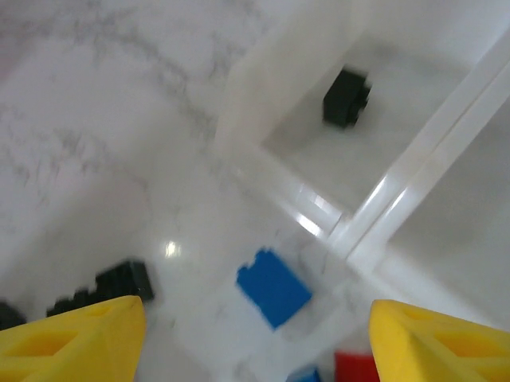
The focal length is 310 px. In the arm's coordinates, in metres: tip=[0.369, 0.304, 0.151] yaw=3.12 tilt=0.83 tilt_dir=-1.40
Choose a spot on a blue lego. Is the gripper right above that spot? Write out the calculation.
Blue lego: at (269, 284)
Where the gripper would land: (291, 316)
Error right in the image ≈ -0.012 m
Error up in the image ≈ 0.019 m
Image right, in the arm's axes = (cos(yaw), sin(yaw)) = (cos(3.12), sin(3.12)) = (-1.000, 0.022)
Image up, in the arm's axes = (-sin(yaw), cos(yaw)) = (-0.022, -1.000)
Move = error right · image right + error up · image up = -0.012 · (-1.000, 0.022) + 0.019 · (-0.022, -1.000) = (0.012, -0.019) m
New position = tip + move = (0.369, 0.304) + (0.012, -0.019) = (0.381, 0.285) m
Length of the move = √(0.012² + (-0.019)²) = 0.022 m
Lined up (within 0.02 m)? 0.022 ≥ 0.02, so no
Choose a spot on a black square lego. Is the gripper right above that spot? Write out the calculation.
Black square lego: at (346, 99)
Where the gripper would land: (291, 316)
Error right in the image ≈ 0.045 m
Error up in the image ≈ 0.144 m
Image right, in the arm's axes = (cos(yaw), sin(yaw)) = (cos(3.12), sin(3.12)) = (-1.000, 0.022)
Image up, in the arm's axes = (-sin(yaw), cos(yaw)) = (-0.022, -1.000)
Move = error right · image right + error up · image up = 0.045 · (-1.000, 0.022) + 0.144 · (-0.022, -1.000) = (-0.048, -0.143) m
New position = tip + move = (0.369, 0.304) + (-0.048, -0.143) = (0.321, 0.161) m
Length of the move = √((-0.048)² + (-0.143)²) = 0.151 m
Lined up (within 0.02 m)? 0.151 ≥ 0.02, so no
